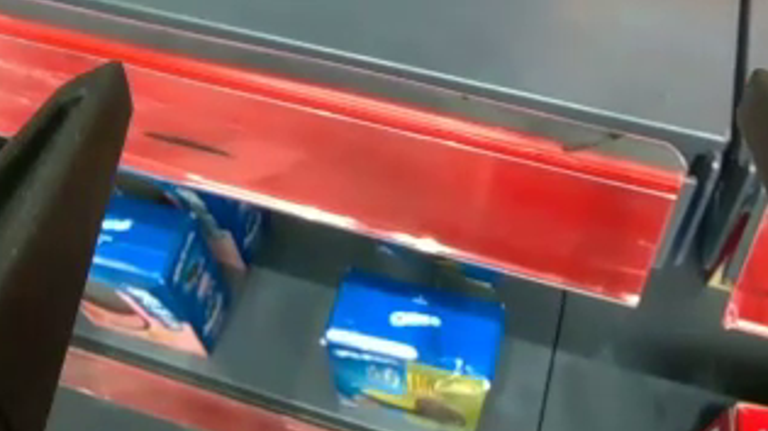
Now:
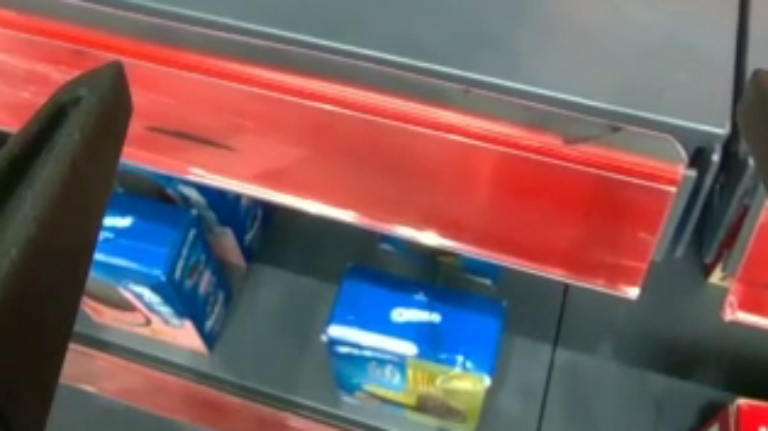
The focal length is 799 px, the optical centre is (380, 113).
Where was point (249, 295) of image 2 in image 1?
[248, 299]
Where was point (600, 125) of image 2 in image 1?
[599, 132]
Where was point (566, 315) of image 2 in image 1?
[566, 319]
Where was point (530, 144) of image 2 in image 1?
[528, 152]
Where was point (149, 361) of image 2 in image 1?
[148, 364]
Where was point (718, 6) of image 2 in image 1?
[718, 12]
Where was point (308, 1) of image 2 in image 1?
[306, 7]
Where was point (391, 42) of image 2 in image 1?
[389, 48]
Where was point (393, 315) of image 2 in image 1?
[392, 319]
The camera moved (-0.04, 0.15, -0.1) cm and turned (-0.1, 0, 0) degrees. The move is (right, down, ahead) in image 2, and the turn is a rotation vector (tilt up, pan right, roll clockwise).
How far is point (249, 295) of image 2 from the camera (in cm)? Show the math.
In image 1: (248, 299)
Lens distortion: small
With the camera's turn undone = (248, 299) rotated by (0.1, 0, 0) degrees = (248, 298)
Shift in y = 298 - 295 = 3 px, too small to triangulate
Estimated depth ≈ 61.2 cm
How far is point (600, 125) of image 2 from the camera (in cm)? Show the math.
In image 1: (599, 132)
Lens distortion: small
With the camera's turn undone = (599, 132) rotated by (0.1, 0, 0) degrees = (599, 131)
Shift in y = 131 - 125 = 6 px, too small to triangulate
Estimated depth ≈ 19.5 cm
